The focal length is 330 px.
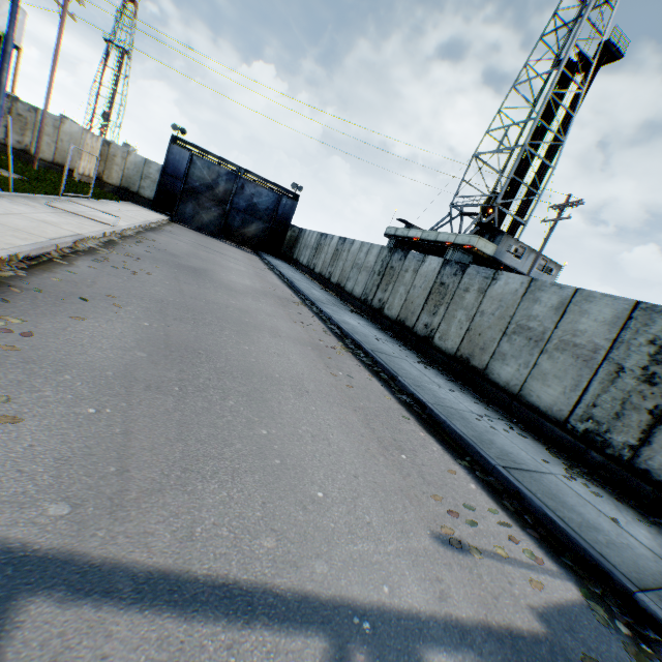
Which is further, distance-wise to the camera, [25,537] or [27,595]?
[25,537]

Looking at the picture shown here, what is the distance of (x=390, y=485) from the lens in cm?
385

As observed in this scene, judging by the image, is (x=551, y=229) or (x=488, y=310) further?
(x=551, y=229)

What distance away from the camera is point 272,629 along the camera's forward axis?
1.98 metres

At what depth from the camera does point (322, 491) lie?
3289mm

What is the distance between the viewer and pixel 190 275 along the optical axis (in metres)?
10.3

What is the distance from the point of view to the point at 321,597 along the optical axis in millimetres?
2275

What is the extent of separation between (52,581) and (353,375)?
18.9 feet

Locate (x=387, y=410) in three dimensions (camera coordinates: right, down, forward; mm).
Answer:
(1031, 1447, 6055)

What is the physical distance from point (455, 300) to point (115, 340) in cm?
959

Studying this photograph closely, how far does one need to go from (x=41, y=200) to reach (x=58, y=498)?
13632mm

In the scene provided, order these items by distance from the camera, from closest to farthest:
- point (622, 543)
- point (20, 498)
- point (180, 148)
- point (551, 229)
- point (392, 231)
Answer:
point (20, 498) → point (622, 543) → point (551, 229) → point (180, 148) → point (392, 231)

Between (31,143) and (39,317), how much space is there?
25635 millimetres

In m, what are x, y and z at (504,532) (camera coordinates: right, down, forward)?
(2.02, 2.34, 3.85)

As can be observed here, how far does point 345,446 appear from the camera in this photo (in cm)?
429

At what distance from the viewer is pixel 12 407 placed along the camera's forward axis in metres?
2.79

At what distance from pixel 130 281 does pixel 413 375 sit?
697 centimetres

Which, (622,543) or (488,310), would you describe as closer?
(622,543)

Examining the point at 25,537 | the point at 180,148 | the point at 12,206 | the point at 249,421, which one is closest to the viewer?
the point at 25,537

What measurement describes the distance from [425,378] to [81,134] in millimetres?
27021

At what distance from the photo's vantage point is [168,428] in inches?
129

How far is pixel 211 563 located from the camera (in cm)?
221

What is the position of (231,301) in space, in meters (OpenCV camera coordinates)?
(-2.78, -0.82, 9.20)
